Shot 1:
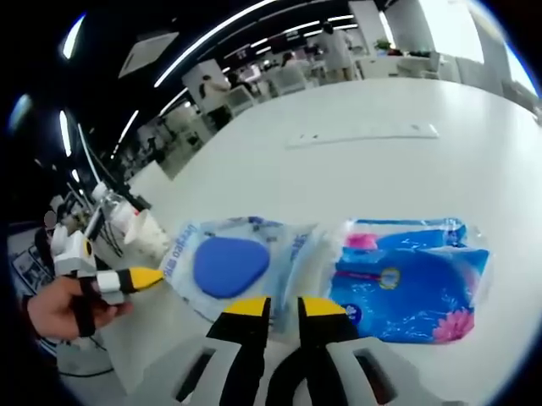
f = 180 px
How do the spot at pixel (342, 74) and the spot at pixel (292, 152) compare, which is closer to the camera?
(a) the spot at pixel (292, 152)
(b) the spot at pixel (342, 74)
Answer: (a)
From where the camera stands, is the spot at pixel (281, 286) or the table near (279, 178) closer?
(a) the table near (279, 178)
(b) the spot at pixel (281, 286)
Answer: (b)
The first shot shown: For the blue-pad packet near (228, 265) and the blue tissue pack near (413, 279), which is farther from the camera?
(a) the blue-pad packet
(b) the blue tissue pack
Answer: (a)
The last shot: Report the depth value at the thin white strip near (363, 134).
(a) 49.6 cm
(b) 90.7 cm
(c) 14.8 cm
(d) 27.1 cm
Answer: (d)
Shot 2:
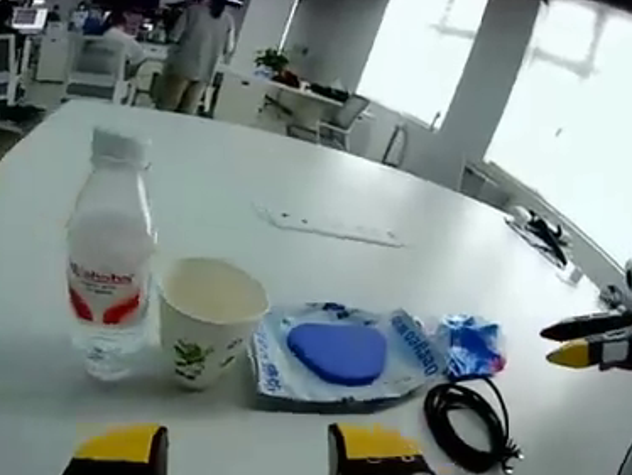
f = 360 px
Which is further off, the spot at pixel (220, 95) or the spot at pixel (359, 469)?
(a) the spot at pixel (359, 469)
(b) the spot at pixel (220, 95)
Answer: (b)
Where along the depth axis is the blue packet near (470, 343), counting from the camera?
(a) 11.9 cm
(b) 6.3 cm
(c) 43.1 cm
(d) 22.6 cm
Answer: (c)
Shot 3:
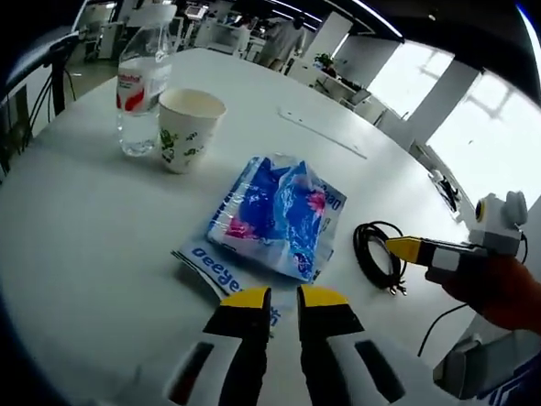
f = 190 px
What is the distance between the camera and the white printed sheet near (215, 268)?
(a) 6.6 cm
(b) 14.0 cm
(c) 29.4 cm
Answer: (b)
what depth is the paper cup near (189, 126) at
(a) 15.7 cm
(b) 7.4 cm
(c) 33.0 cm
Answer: (a)
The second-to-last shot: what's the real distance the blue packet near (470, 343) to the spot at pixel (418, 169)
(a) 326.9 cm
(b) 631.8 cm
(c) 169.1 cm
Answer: (a)
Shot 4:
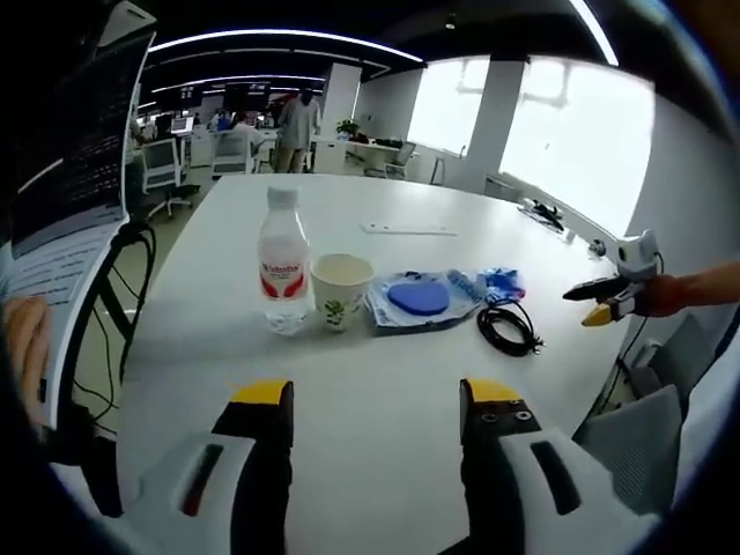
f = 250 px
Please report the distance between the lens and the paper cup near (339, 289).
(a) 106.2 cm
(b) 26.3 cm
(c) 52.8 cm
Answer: (b)
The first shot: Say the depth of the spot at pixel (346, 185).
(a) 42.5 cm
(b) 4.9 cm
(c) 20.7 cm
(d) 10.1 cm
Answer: (c)
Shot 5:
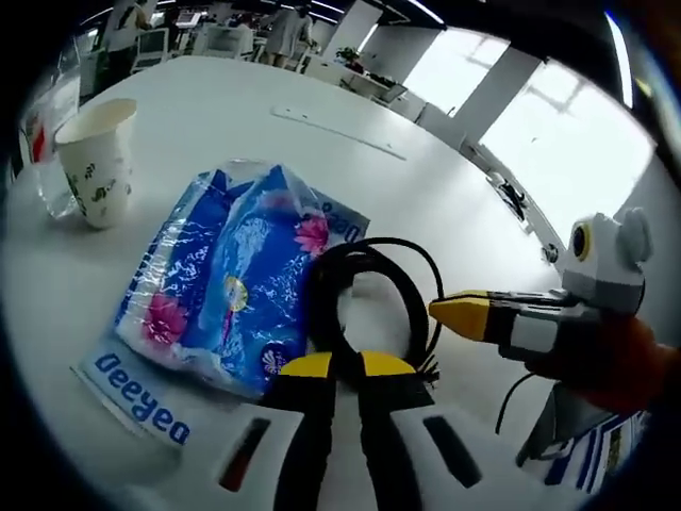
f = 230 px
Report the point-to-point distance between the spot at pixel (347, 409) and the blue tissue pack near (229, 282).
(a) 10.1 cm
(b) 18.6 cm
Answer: (a)
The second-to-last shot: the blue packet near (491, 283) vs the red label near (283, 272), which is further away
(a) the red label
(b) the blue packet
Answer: (b)
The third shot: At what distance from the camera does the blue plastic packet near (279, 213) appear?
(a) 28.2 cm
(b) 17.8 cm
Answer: (b)
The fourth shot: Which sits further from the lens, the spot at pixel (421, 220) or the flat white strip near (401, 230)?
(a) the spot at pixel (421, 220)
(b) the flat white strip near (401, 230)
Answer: (a)
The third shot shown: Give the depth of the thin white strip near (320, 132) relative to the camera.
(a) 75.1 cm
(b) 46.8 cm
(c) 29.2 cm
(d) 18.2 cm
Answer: (b)
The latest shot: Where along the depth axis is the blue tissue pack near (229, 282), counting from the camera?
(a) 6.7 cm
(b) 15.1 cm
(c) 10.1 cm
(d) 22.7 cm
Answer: (c)
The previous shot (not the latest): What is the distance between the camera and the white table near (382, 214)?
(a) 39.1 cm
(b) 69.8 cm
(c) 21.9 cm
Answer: (b)
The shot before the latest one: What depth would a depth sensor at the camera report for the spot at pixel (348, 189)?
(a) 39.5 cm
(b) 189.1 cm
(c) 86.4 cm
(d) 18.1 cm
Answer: (c)
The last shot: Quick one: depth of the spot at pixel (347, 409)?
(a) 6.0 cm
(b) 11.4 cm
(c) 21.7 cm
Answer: (b)
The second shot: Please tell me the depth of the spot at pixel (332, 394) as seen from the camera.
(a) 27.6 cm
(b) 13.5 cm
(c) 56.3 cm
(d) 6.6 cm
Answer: (a)
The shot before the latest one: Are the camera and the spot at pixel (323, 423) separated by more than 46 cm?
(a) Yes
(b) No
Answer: (b)
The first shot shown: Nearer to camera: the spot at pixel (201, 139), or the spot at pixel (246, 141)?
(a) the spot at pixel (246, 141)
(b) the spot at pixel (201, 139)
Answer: (a)
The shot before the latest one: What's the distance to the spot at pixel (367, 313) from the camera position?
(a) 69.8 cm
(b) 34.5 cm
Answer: (b)
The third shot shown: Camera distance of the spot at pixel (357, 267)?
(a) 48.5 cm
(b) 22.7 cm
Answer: (b)
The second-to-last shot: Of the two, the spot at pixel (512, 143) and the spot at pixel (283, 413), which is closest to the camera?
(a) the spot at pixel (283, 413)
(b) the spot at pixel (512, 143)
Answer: (a)
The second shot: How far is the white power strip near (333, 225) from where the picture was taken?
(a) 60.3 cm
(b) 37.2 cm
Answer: (a)
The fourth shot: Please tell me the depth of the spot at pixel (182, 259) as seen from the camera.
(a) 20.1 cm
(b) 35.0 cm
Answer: (b)
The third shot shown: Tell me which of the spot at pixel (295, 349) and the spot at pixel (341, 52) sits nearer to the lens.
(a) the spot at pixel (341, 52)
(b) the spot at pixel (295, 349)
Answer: (b)
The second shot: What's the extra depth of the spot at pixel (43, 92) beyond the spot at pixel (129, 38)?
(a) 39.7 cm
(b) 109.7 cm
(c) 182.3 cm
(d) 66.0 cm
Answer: (a)
